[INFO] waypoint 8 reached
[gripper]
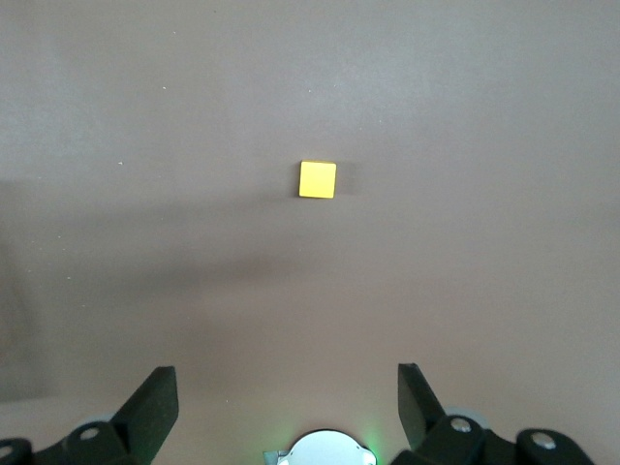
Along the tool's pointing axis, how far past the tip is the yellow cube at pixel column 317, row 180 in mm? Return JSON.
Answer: {"result_mm": 385}
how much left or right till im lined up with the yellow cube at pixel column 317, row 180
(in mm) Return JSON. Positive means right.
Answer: {"right_mm": 21}
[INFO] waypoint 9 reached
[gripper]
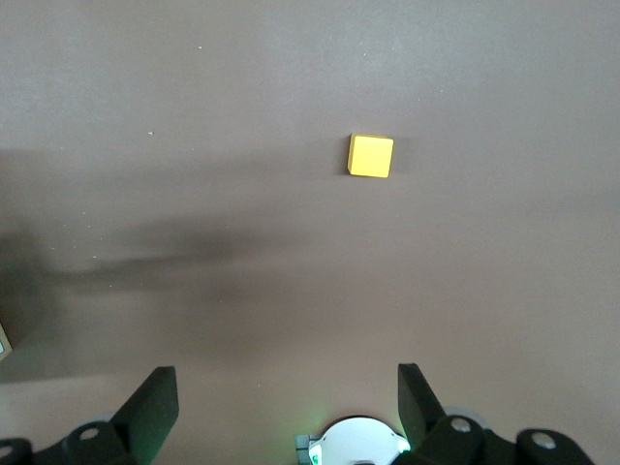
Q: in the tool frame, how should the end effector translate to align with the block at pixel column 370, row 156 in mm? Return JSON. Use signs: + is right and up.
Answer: {"right_mm": 88, "up_mm": 121}
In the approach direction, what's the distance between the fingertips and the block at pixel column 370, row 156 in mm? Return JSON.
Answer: {"result_mm": 331}
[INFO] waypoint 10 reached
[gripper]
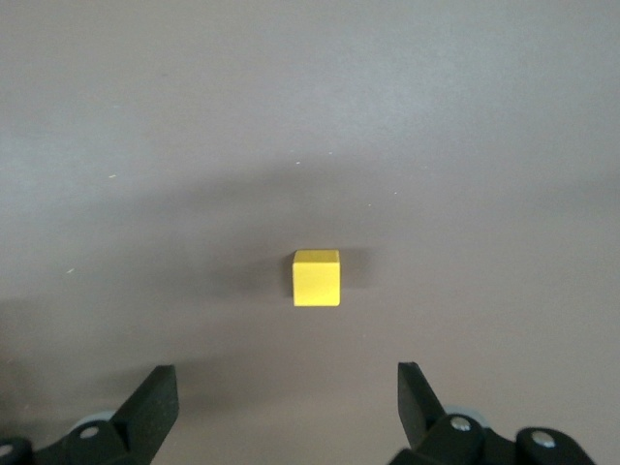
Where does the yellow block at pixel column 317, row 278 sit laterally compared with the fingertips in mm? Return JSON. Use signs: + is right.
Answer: {"right_mm": 18}
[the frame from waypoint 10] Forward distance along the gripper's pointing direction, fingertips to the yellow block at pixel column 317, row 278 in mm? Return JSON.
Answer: {"result_mm": 239}
